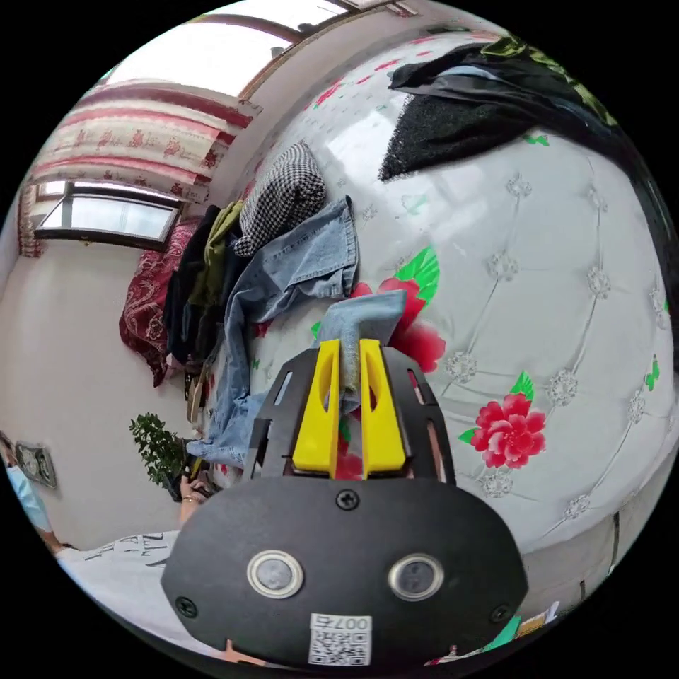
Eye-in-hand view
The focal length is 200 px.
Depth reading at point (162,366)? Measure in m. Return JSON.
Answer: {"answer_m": 1.082}
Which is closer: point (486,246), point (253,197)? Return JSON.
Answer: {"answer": "point (486,246)"}
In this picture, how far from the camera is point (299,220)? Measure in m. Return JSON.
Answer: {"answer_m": 0.395}
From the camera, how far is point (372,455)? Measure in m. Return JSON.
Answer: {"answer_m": 0.062}
